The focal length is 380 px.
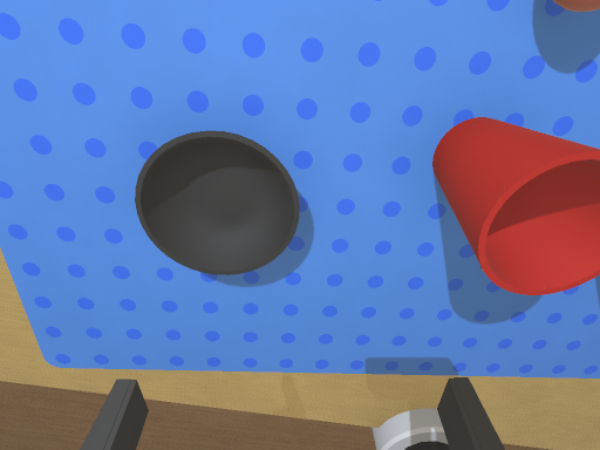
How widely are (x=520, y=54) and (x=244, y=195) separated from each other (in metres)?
0.17

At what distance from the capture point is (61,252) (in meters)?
0.26

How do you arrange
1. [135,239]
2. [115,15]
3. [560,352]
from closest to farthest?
[115,15] → [135,239] → [560,352]

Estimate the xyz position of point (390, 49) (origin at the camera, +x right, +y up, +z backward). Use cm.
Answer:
(4.8, 9.2, -19.9)

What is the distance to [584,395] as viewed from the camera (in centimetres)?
35.9

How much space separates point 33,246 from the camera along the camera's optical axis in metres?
0.25

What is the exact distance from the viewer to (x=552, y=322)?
30.6cm

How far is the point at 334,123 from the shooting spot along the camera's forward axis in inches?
8.56

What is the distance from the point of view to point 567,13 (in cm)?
19.3

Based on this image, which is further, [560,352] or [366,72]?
[560,352]

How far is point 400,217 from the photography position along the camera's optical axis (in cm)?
25.1

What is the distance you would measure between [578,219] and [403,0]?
137mm

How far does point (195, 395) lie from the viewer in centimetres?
33.9

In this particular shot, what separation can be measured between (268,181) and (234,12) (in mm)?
89

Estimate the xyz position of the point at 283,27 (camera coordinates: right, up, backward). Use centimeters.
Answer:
(-0.9, 10.0, -19.2)

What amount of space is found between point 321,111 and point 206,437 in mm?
2138

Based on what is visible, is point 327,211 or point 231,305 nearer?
point 327,211
